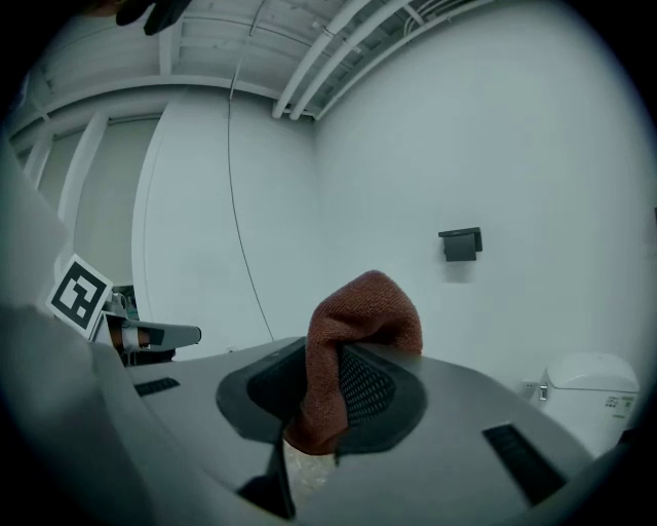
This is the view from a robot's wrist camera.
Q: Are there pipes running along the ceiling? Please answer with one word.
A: Yes
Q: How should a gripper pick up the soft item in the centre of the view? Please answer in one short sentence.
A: It should pinch a raised fold of the fabric and lift it gently.
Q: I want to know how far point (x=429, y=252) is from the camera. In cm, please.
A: 74.5
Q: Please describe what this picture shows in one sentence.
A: A fisheye view shows a reddish-brown cloth draped over a dark object on a grey surface, in a room with pale walls and exposed ceiling pipes.
